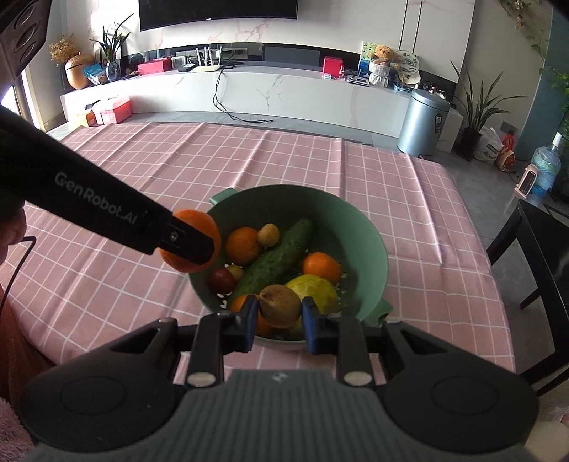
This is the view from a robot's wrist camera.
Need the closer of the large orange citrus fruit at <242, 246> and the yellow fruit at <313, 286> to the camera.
the yellow fruit
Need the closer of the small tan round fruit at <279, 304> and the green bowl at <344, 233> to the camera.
the small tan round fruit
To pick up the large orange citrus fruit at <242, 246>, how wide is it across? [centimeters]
3.8 cm
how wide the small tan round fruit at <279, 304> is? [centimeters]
2.5 cm
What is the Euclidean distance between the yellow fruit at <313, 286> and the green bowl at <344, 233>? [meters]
0.098 m
